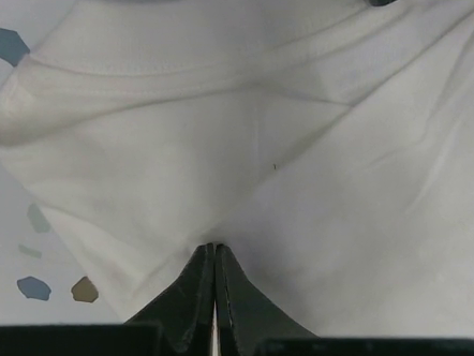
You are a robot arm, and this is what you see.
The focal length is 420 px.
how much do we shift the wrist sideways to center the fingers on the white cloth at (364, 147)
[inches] 1.9 inches right
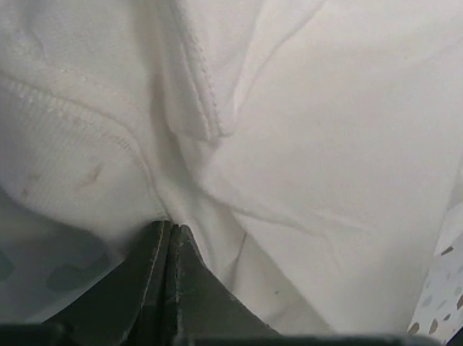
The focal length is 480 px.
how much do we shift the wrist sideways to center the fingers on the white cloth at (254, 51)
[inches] 1.0 inches right
